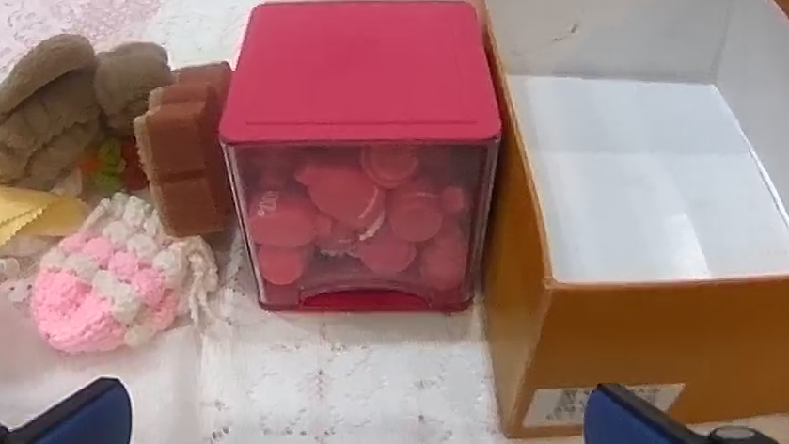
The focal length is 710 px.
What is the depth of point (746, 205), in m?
0.40
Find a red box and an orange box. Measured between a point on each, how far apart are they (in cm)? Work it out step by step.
Red box: at (363, 122), depth ≈ 28.7 cm
Orange box: at (718, 232), depth ≈ 39.1 cm
Difference across the image ≈ 22.0 cm
Depth difference = 39.1 - 28.7 = 10.4 cm
Straight-line distance = √(difference across the image² + depth difference²) = √(22.0² + 10.4²) = 24.3 cm
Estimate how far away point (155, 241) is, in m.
0.35
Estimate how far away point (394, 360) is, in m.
0.34
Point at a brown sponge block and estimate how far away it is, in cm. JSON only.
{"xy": [181, 151], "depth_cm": 32.8}
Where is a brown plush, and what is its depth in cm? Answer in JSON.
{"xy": [29, 131], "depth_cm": 35.2}
